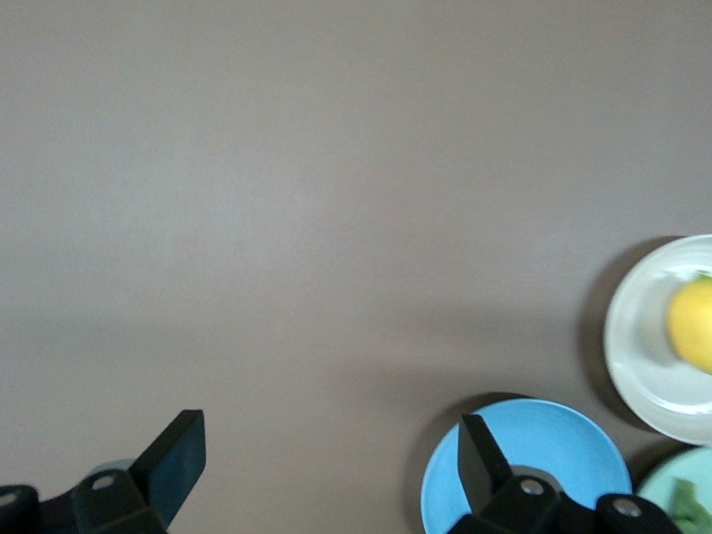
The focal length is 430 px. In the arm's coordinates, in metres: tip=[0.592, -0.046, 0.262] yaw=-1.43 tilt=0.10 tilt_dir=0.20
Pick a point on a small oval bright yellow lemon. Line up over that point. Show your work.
Small oval bright yellow lemon: at (691, 305)
Going straight down, the gripper lands at: (351, 336)
Error right in the image ≈ 0.317 m
Error up in the image ≈ 0.028 m
Image right, in the arm's axes = (cos(yaw), sin(yaw)) = (cos(-1.43), sin(-1.43)) = (0.140, -0.990)
Image up, in the arm's axes = (-sin(yaw), cos(yaw)) = (0.990, 0.140)
Move = error right × image right + error up × image up = 0.317 × (0.140, -0.990) + 0.028 × (0.990, 0.140) = (0.072, -0.310) m
New position = tip + move = (0.592, -0.046) + (0.072, -0.310) = (0.664, -0.356) m
Distance to move = √(0.072² + (-0.310)²) = 0.318 m
Lined up before moving (within 0.02 m)? 0.318 ≥ 0.02, so no
